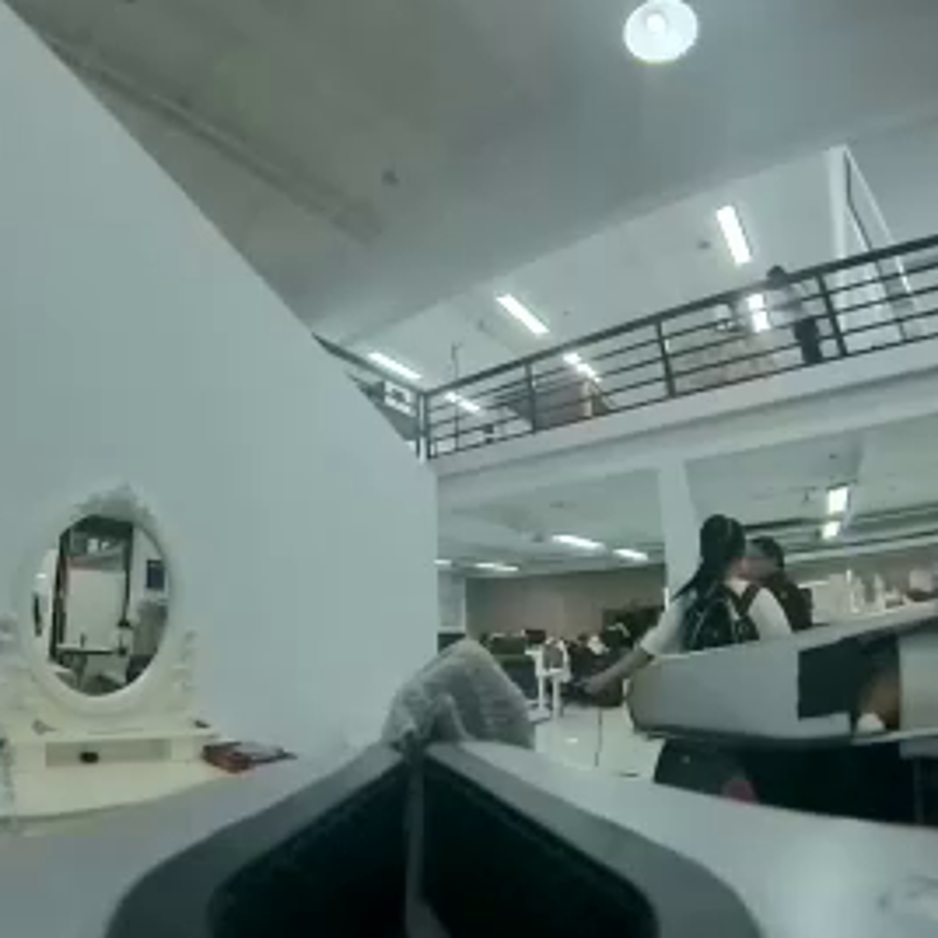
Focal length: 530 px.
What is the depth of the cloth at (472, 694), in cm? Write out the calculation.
True size: about 2.9 cm
Endpoints: (393, 702), (519, 690)
Apparent size = sqrt((519 - 393)^2 + (702 - 690)^2) = 127 px
Distance = focal length * true size / apparent size = 530 * 2.9 / 127 = 12.1 cm
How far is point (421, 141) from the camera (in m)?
4.17
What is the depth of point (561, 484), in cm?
438.8
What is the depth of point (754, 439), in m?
3.39
